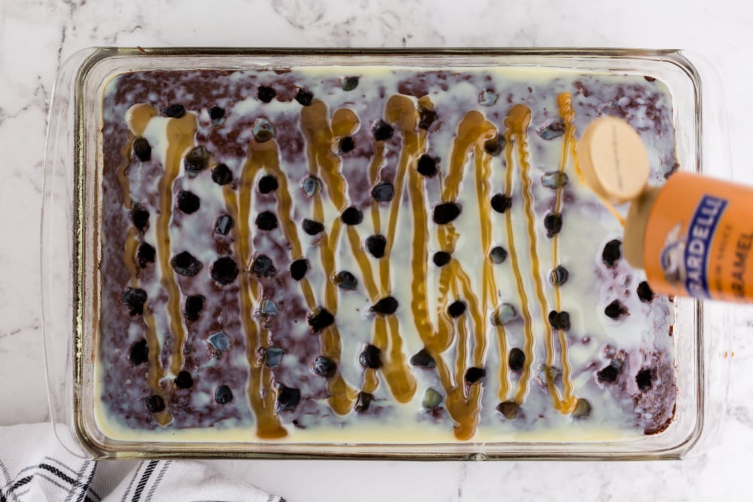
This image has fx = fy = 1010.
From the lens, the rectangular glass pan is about 564 mm away.
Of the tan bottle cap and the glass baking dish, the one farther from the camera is the glass baking dish.
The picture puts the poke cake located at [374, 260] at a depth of 553 mm.
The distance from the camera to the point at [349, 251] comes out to 554 mm.
